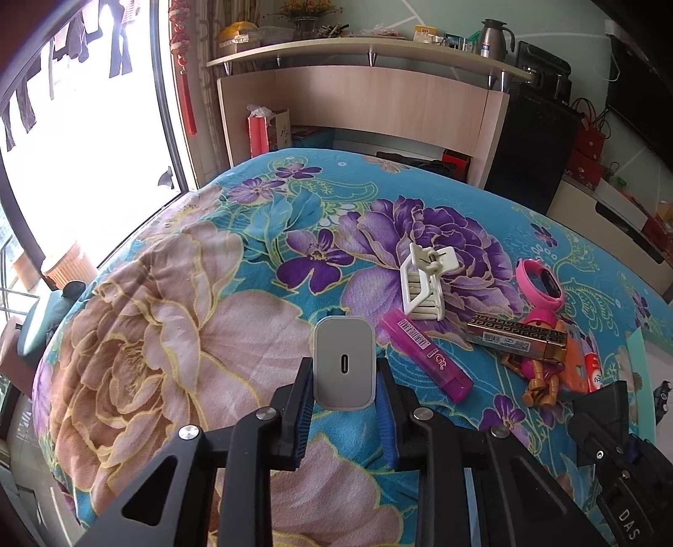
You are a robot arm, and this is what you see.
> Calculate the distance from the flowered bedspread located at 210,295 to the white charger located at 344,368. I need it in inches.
5.4 inches
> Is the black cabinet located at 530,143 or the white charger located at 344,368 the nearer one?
the white charger
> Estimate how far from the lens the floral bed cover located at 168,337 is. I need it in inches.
6.5 inches
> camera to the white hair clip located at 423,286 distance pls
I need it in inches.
6.9 inches
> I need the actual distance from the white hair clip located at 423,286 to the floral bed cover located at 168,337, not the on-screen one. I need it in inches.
7.6 inches
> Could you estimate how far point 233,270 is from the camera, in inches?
8.1 inches
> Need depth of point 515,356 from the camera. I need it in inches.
6.3 inches
